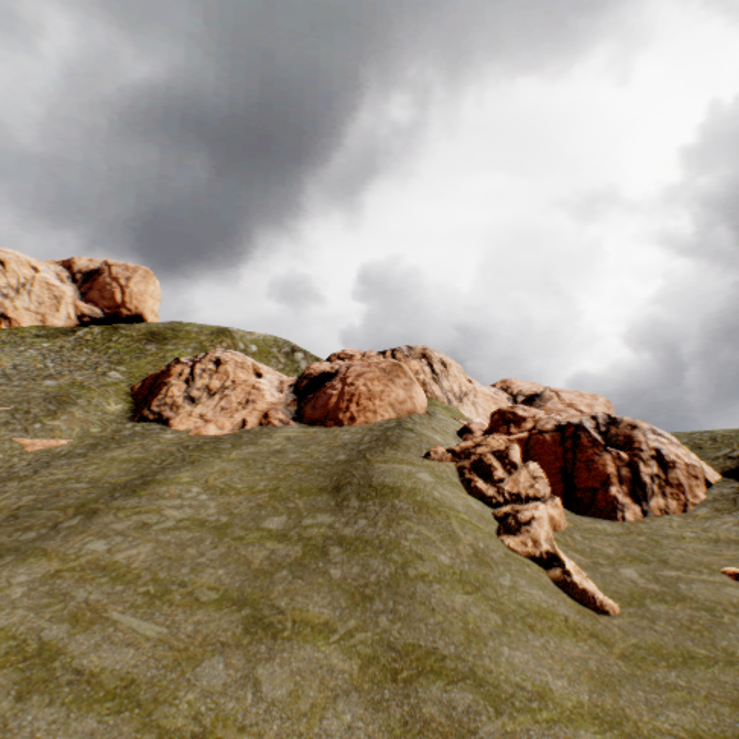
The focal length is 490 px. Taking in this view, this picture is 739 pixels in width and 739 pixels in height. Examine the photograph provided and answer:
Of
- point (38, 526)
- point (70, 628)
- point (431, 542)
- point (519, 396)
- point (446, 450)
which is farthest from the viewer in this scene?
point (519, 396)

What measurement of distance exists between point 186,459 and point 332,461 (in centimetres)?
741

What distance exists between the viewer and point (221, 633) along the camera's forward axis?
39.8 feet

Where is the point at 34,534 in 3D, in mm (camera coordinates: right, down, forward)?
(-11016, 5479, 17313)

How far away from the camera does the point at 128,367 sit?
49576 millimetres

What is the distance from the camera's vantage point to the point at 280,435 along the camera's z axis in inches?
1189

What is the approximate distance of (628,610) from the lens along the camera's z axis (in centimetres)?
1450

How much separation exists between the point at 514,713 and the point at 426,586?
4.25 m

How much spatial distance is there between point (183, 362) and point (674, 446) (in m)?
35.7

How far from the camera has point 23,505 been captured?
68.0ft

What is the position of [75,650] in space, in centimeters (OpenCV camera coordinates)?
(-644, 621, 1154)

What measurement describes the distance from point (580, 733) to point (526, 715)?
104cm

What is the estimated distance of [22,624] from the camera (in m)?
12.3

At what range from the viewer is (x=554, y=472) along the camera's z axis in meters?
25.8

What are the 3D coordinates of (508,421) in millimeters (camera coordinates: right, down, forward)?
(8879, 3347, 30142)

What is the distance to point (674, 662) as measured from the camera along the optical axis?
471 inches

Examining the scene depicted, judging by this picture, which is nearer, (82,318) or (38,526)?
(38,526)

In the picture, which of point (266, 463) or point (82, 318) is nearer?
point (266, 463)

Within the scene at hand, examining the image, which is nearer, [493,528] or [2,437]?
[493,528]

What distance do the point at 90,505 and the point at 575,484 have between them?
21931mm

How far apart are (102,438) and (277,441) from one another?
1145cm

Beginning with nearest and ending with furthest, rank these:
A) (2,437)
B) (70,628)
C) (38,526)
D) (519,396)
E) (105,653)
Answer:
1. (105,653)
2. (70,628)
3. (38,526)
4. (2,437)
5. (519,396)

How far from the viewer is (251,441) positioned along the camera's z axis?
28665 mm
